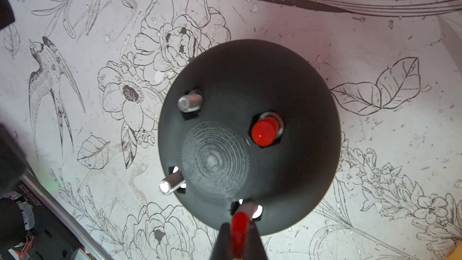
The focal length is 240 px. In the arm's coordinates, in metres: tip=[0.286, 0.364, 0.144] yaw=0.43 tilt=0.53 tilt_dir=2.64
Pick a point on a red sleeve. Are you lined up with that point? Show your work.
Red sleeve: pixel (238, 233)
Spot straight below the gripper: (249, 217)
Offset right in the image ≈ 0.001 m
Offset up in the image ≈ 0.003 m
Image right, in the arm's axes = (cos(yaw), sin(yaw)) = (cos(0.43), sin(0.43)) = (0.909, 0.417)
Image up, in the arm's axes = (-sin(yaw), cos(yaw)) = (-0.417, 0.909)
Move = offset right · image right + offset up · image up = 0.001 · (0.909, 0.417) + 0.003 · (-0.417, 0.909) = (0.000, 0.003) m
Target = tip + move = (0.286, 0.364) + (0.000, 0.003) = (0.286, 0.367) m
Distance to move = √(0.000² + 0.003²) = 0.003 m
Lined up (within 0.02 m)? 0.003 < 0.02, so yes
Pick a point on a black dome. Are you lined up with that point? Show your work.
Black dome: pixel (289, 74)
Spot straight below the gripper: (249, 217)
Offset right in the image ≈ 0.014 m
Offset up in the image ≈ 0.061 m
Image right, in the arm's axes = (cos(yaw), sin(yaw)) = (cos(0.43), sin(0.43)) = (0.909, 0.417)
Image up, in the arm's axes = (-sin(yaw), cos(yaw)) = (-0.417, 0.909)
Move = offset right · image right + offset up · image up = 0.014 · (0.909, 0.417) + 0.061 · (-0.417, 0.909) = (-0.013, 0.061) m
Target = tip + move = (0.286, 0.364) + (-0.013, 0.061) = (0.273, 0.425) m
Distance to move = √((-0.013)² + 0.061²) = 0.062 m
Lined up (within 0.02 m)? 0.062 ≥ 0.02, so no
